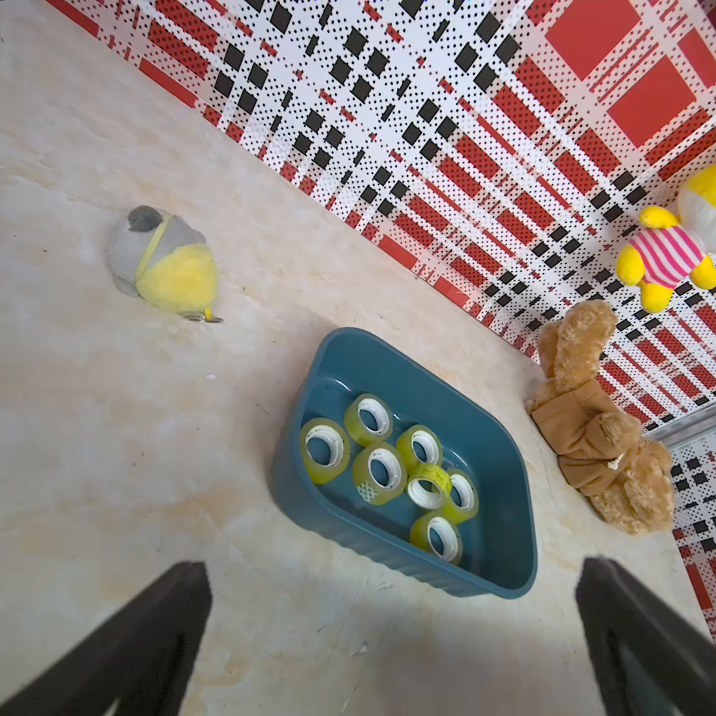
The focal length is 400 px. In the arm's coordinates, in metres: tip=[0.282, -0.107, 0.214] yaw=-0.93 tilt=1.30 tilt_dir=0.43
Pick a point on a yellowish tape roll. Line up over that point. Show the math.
Yellowish tape roll: at (376, 490)
Spot straight below the gripper: (157, 682)
Offset right in the image ≈ 0.125 m
Offset up in the image ≈ 0.130 m
Image right, in the arm's axes = (cos(yaw), sin(yaw)) = (cos(-0.93), sin(-0.93)) = (0.598, -0.802)
Image up, in the arm's axes = (-sin(yaw), cos(yaw)) = (0.802, 0.598)
Move = offset right * image right + offset up * image up = 0.125 * (0.598, -0.802) + 0.130 * (0.802, 0.598) = (0.179, -0.023) m
Target = tip + move = (0.282, -0.107) + (0.179, -0.023) = (0.461, -0.130) m
Distance to move = sqrt(0.179^2 + (-0.023)^2) = 0.180 m
Already lined up (within 0.02 m)? 0.180 >= 0.02, so no
